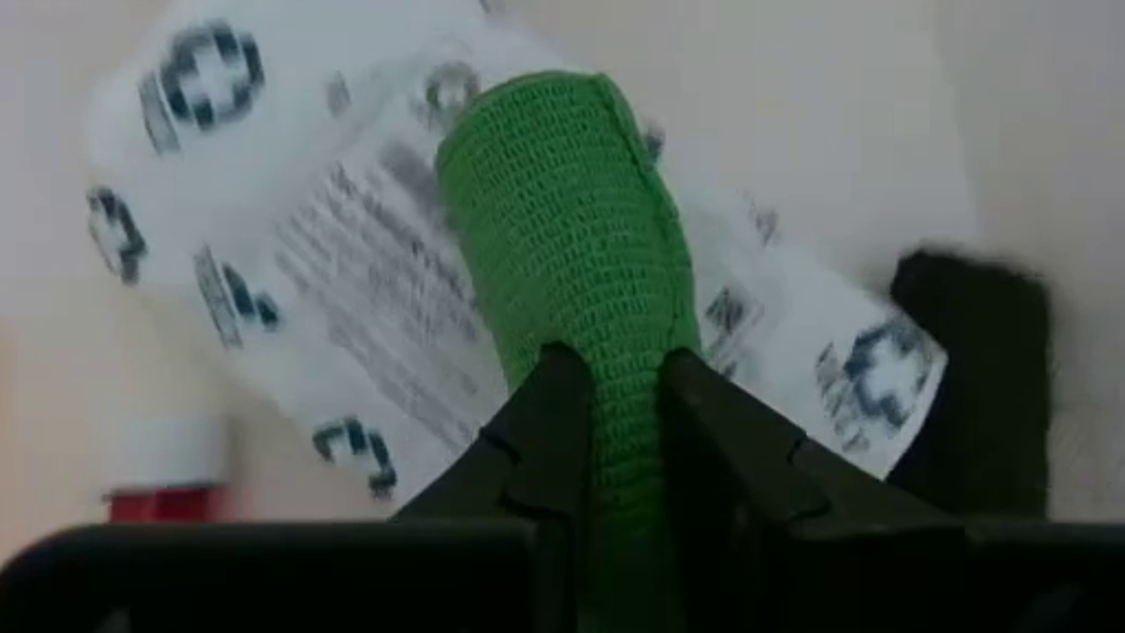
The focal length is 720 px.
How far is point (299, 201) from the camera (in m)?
0.148
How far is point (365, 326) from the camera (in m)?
0.146
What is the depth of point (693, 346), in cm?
10.6
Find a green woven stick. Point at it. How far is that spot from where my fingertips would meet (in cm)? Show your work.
Where the fingertips would meet: at (614, 375), depth ≈ 10.9 cm
Green woven stick: at (565, 218), depth ≈ 10.9 cm
Ahead = object depth − fingertip depth = 10.9 − 10.9 = 0.0 cm
Right of the fingertips ≈ -0.7 cm
Down from the fingertips ≈ -2.4 cm
Total distance = √(ahead² + right² + down²) = √(0.0² + (-0.7)² + (-2.4)²) = 2.5 cm
